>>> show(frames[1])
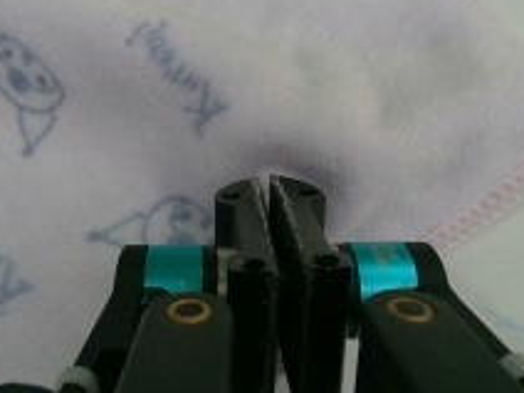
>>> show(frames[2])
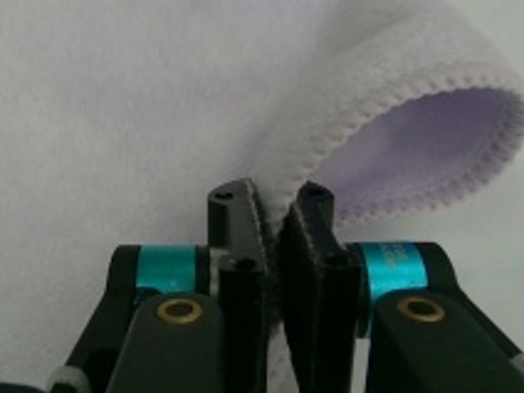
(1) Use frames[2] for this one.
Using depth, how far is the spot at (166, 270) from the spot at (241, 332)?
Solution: 1.5 centimeters
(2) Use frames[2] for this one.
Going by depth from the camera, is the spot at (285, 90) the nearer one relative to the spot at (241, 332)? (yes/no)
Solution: no
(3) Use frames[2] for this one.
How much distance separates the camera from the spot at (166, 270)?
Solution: 8.4 centimeters
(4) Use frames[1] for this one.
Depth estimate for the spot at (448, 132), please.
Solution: 12.6 centimeters
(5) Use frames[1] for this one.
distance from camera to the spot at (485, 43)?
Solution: 13.4 centimeters
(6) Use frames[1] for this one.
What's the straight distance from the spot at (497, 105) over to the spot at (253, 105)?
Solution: 5.8 centimeters
